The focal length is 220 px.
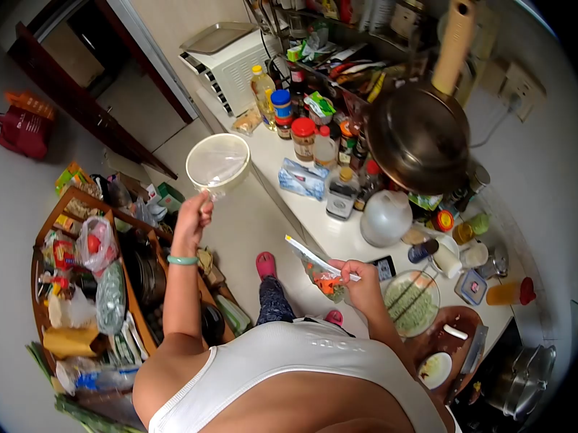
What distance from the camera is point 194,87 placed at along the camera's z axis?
1152 millimetres

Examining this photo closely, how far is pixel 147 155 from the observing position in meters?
1.601

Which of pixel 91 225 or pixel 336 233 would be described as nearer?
pixel 91 225

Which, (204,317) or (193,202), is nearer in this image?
(193,202)

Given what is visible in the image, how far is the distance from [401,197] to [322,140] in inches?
12.52

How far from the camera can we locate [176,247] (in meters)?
0.396

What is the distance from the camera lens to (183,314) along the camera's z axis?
0.374 metres

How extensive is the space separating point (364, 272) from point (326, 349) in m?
0.153

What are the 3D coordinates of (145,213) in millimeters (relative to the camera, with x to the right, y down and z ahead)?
(-805, -18, 1072)

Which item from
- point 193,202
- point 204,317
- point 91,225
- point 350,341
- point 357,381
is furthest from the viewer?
point 204,317

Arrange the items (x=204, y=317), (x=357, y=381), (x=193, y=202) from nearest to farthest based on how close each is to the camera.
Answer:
1. (x=357, y=381)
2. (x=193, y=202)
3. (x=204, y=317)

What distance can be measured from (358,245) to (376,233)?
215 mm

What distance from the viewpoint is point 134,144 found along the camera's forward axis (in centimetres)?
139.4

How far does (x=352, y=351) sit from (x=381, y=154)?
334 millimetres

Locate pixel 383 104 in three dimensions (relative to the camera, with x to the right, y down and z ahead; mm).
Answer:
(188, -213, 365)

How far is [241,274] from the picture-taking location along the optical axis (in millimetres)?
1545

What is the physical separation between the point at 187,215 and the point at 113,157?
1914 mm

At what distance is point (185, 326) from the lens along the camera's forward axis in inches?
14.47

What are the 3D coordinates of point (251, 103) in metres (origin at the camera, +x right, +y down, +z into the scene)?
(-0.172, -0.542, 0.961)

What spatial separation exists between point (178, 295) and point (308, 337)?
0.265 m

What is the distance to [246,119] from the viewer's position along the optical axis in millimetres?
932

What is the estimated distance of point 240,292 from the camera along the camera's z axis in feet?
5.002
